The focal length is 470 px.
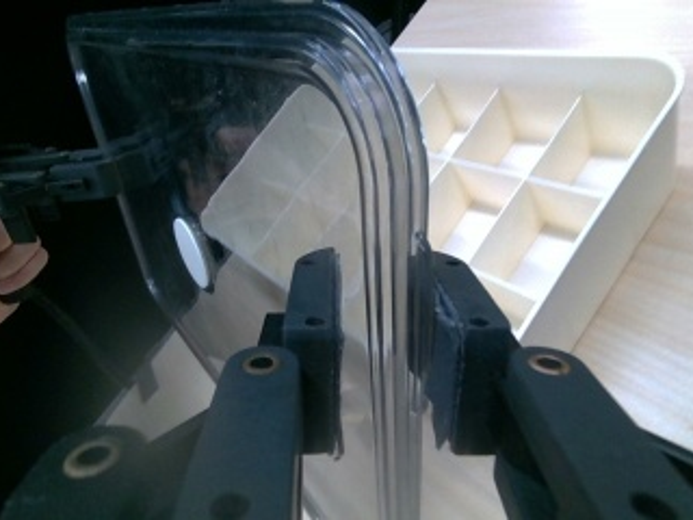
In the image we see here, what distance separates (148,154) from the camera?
0.910ft

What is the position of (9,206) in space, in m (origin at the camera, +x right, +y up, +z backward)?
(-0.211, 0.033, -0.287)

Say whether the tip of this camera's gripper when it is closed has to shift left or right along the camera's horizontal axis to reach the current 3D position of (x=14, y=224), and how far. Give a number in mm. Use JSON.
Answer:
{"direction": "left", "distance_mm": 225}

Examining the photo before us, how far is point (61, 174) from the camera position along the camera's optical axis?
29.8 cm

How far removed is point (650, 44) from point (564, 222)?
0.157 metres

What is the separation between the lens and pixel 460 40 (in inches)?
17.80

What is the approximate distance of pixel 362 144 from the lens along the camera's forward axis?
0.086m

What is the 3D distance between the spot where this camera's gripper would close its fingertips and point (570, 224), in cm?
21.1

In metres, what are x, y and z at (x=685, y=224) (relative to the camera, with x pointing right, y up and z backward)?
(0.183, 0.019, -0.257)

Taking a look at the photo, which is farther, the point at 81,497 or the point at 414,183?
the point at 414,183

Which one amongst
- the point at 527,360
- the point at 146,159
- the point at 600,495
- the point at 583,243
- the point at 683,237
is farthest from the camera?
the point at 146,159

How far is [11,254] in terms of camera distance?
33.2cm

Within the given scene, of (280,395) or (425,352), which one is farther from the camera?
(425,352)

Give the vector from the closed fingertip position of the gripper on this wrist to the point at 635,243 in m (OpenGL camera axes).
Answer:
(0.152, 0.015, -0.146)

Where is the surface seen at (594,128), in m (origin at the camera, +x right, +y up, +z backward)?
(0.153, 0.081, -0.292)

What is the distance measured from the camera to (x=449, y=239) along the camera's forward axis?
0.334m

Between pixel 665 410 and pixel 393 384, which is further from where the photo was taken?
pixel 665 410

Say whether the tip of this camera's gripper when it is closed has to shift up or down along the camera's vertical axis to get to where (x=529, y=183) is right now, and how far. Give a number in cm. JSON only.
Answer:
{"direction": "up", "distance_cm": 5.0}

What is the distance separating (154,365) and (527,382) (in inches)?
17.98

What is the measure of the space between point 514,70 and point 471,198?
3.36 inches

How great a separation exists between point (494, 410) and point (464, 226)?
0.265 metres

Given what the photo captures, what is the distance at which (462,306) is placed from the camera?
8.4 cm

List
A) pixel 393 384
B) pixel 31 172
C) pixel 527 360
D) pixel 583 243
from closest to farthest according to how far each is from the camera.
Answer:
1. pixel 527 360
2. pixel 393 384
3. pixel 583 243
4. pixel 31 172

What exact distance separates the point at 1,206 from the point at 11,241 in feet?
0.117

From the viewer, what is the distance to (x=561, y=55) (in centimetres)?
26.6

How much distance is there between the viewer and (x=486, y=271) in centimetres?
27.5
